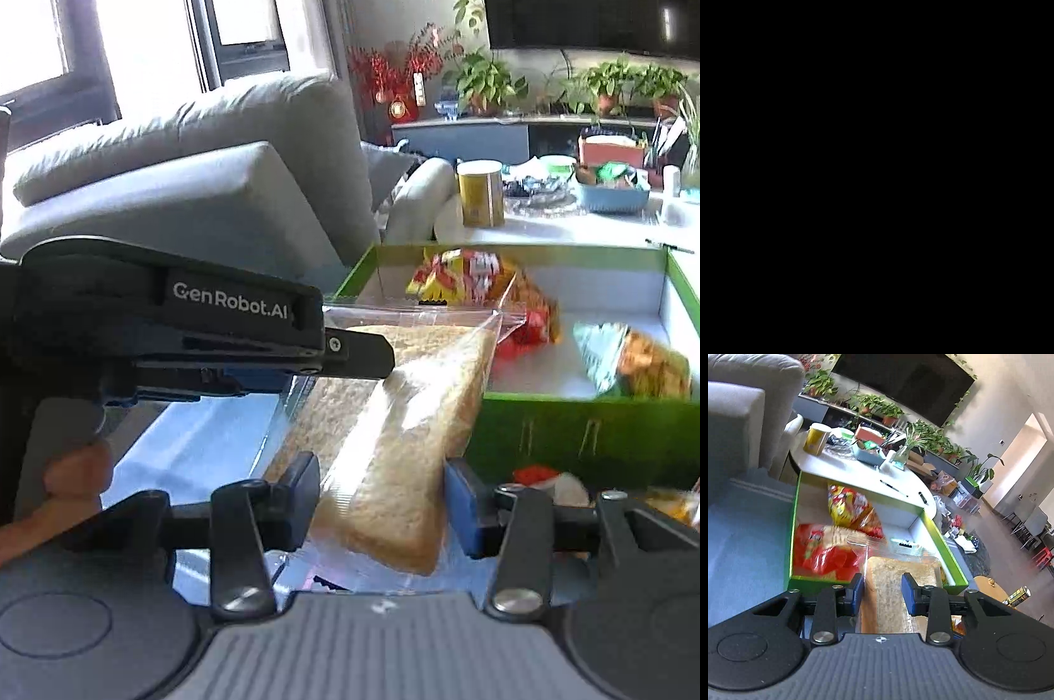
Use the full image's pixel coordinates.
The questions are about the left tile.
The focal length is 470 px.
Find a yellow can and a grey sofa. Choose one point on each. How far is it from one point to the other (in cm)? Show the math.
Yellow can: at (481, 191), depth ≈ 75.3 cm
Grey sofa: at (199, 185), depth ≈ 38.8 cm
Difference across the image ≈ 35.8 cm
Depth difference = 75.3 - 38.8 = 36.5 cm
Total distance = √(difference across the image² + depth difference²) = √(35.8² + 36.5²) = 51.1 cm
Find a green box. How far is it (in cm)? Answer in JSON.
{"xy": [603, 431], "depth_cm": 20.6}
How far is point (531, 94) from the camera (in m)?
1.85
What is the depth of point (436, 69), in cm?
182.7
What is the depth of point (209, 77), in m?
1.41
